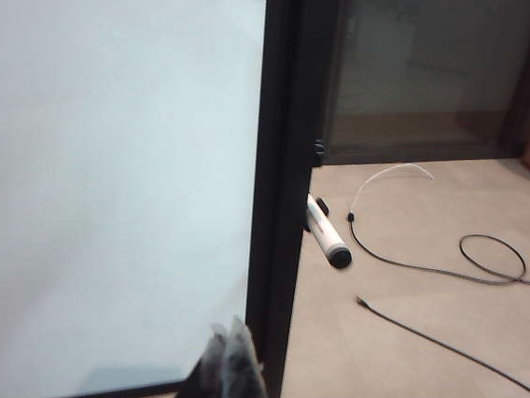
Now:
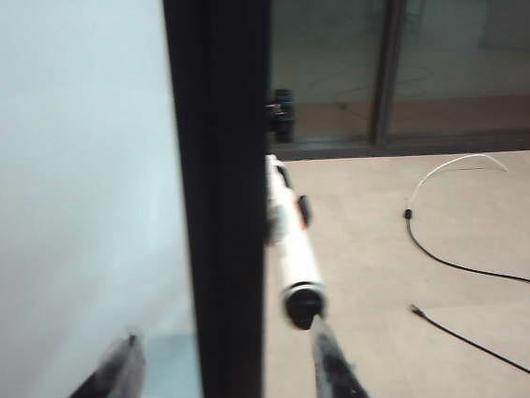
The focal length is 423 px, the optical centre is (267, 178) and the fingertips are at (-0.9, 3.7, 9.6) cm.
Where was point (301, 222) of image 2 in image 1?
[324, 214]
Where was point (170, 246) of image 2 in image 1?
[236, 232]
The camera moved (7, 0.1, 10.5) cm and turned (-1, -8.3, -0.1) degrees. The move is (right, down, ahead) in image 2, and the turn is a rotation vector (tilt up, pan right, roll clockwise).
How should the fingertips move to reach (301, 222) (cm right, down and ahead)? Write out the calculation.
In image 1: (324, 214)
Lens distortion: small
With the camera's turn undone = (324, 214) rotated by (1, 8.3, 0.1) degrees = (388, 208)
Disparity in x = 388 - 301 = 87 px
Pixels from centre = 388 - 267 = 121 px
Depth = (focal length · move right - pixels from centre · move ahead) / disparity = (423 · 7 - 121 · 10.5) / 87 = (2961 - 1270.5) / 87 = 1690.5 / 87 = 19.4 cm
Right of the camera = (x - centre x) · depth / focal length = (301 - 267) · 19.4 / 423 = 1.6 cm
Down from the camera = (y - centre y) · depth / focal length = (222 - 178) · 19.4 / 423 = 2.0 cm
Offset = (right, down, depth) - fingertips = (1.6, 2.0, 19.4) - (-0.9, 3.7, 9.6) = (2.5, -1.7, 9.8) cm
Between the fingers? no
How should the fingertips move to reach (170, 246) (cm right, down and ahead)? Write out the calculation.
In image 1: (236, 232)
Lens distortion: small
With the camera's turn undone = (236, 232) rotated by (1, 8.3, 0.1) degrees = (297, 224)
Disparity in x = 297 - 170 = 127 px
Pixels from centre = 297 - 267 = 30 px
Depth = (focal length · move right - pixels from centre · move ahead) / disparity = (423 · 7 - 30 · 10.5) / 127 = (2961 - 315) / 127 = 2646 / 127 = 20.8 cm
Right of the camera = (x - centre x) · depth / focal length = (170 - 267) · 20.8 / 423 = -4.8 cm
Down from the camera = (y - centre y) · depth / focal length = (246 - 178) · 20.8 / 423 = 3.3 cm
Offset = (right, down, depth) - fingertips = (-4.8, 3.3, 20.8) - (-0.9, 3.7, 9.6) = (-3.9, -0.4, 11.2) cm
Between the fingers? no
